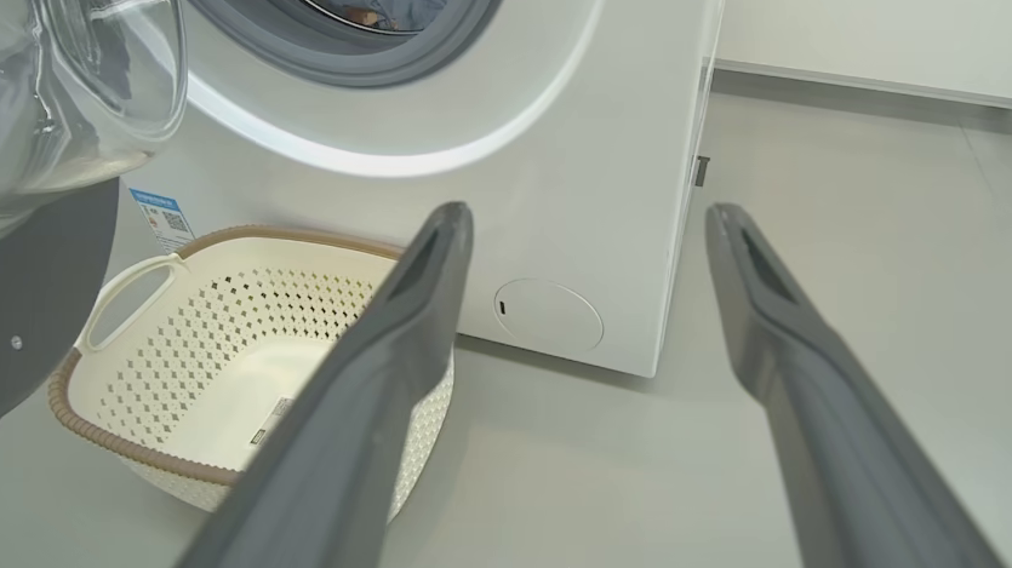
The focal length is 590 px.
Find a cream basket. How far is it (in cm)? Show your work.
Location: (175, 392)
Opposite edges: (117, 454), (284, 231)
Size in the image = sqrt((284 - 117)**2 + (454 - 231)**2) = 279 px
True size ~ 23.8 cm
Depth = focal length * true size / size in the image = 590 * 23.8 / 279 = 50.3 cm
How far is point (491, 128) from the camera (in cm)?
47.8
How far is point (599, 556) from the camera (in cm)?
48.7
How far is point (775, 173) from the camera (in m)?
0.907
